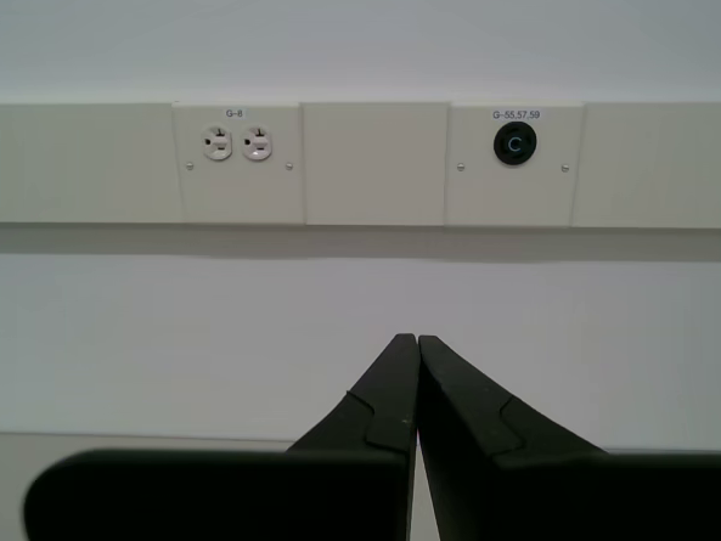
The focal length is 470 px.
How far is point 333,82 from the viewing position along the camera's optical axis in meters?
0.474

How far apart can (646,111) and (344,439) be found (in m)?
0.488

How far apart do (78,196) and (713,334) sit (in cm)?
71.8

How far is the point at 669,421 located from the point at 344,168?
50.1 cm

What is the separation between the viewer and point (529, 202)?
18.16 inches

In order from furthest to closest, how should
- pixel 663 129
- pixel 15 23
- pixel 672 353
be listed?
1. pixel 672 353
2. pixel 15 23
3. pixel 663 129

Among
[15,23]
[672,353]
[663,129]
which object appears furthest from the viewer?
[672,353]

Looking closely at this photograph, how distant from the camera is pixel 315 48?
466 mm

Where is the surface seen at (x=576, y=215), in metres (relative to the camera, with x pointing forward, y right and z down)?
(0.465, 0.217, -0.055)

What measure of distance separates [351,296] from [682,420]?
0.436 m

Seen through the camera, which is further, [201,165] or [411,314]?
[411,314]

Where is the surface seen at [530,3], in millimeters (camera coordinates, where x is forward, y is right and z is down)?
(442, 163, -256)

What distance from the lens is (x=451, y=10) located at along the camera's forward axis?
1.469ft

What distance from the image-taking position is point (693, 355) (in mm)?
543

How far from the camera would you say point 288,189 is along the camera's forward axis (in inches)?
18.54

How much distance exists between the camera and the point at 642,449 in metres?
0.581

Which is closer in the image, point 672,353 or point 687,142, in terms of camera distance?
point 687,142

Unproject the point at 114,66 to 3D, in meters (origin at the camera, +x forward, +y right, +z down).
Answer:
(0.482, -0.249, -0.207)

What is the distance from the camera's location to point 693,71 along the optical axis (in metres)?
0.450

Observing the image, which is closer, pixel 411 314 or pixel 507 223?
pixel 507 223

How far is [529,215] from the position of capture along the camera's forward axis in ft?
1.528

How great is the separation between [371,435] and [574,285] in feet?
1.721

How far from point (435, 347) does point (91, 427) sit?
66.7 centimetres
